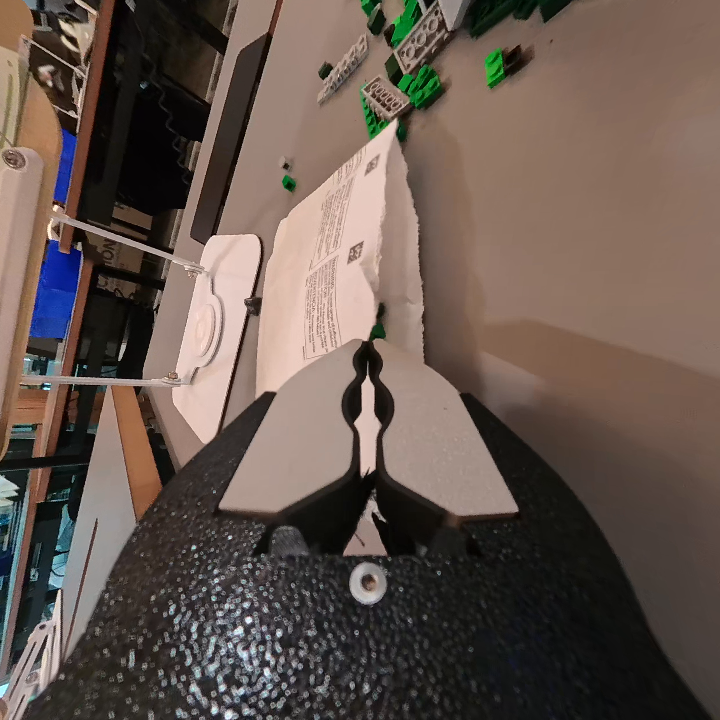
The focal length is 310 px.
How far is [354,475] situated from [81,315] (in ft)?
5.727

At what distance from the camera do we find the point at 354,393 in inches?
4.07

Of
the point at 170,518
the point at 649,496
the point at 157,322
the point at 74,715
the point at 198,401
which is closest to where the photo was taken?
the point at 74,715

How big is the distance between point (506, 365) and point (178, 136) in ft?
5.814

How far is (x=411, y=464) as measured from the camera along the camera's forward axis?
7.3 cm

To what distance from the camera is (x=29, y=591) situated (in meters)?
1.780

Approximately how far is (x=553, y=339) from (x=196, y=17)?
2.178 metres

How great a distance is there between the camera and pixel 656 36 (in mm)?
114

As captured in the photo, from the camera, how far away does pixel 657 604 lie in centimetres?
9.3

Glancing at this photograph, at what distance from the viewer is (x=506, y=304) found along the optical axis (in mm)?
139

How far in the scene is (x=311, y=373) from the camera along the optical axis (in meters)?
0.106

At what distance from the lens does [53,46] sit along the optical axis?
4.104ft

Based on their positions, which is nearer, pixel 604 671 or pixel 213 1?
pixel 604 671

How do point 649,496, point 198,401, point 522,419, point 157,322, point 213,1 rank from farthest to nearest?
point 213,1 > point 157,322 > point 198,401 > point 522,419 > point 649,496

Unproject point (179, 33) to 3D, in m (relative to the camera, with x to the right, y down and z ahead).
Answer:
(-2.017, -3.652, 3.607)

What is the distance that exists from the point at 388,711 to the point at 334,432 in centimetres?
5.2

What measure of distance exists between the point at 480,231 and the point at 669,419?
10.6 centimetres

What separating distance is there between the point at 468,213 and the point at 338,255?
7.1 centimetres

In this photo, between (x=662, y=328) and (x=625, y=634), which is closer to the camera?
(x=625, y=634)

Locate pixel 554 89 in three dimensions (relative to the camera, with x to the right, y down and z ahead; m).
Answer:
(0.085, -0.118, 0.137)

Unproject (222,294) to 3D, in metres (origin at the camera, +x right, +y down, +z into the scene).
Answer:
(-0.156, -0.074, 0.360)

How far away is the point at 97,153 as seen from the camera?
1247mm

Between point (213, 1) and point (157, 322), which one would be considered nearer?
point (157, 322)
